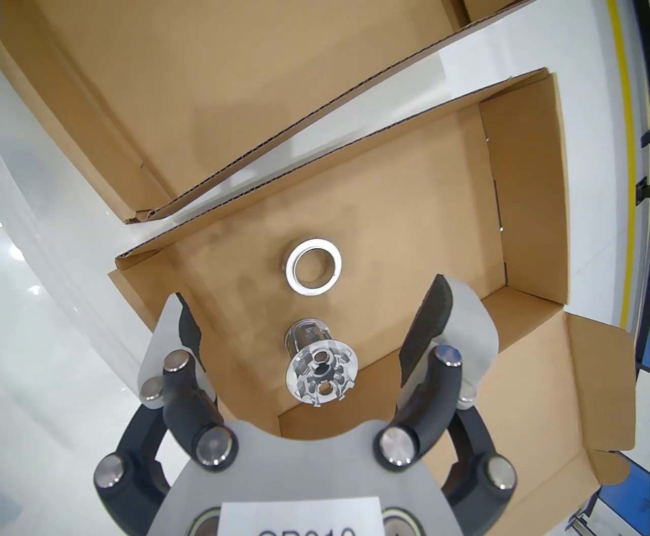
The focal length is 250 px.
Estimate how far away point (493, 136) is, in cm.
20.9
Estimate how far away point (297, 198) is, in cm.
19.6
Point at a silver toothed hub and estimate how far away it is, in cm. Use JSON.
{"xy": [323, 367], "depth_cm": 18.5}
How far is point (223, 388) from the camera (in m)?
0.168
